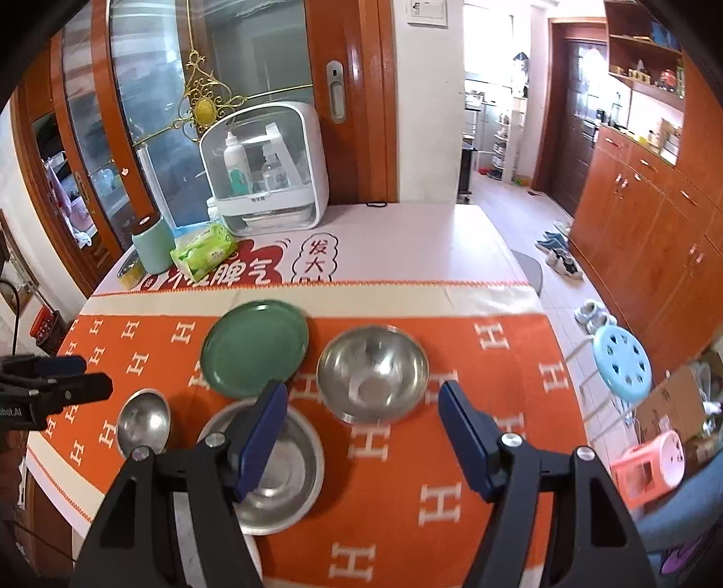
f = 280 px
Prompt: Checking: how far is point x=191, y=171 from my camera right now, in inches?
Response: 24.4

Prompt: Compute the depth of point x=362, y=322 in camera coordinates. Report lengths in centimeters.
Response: 41.7

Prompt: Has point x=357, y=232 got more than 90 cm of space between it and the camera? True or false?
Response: false

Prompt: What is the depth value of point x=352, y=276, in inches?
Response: 19.3

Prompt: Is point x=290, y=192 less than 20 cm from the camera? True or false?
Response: false

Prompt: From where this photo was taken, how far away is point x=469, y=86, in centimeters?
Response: 214.1

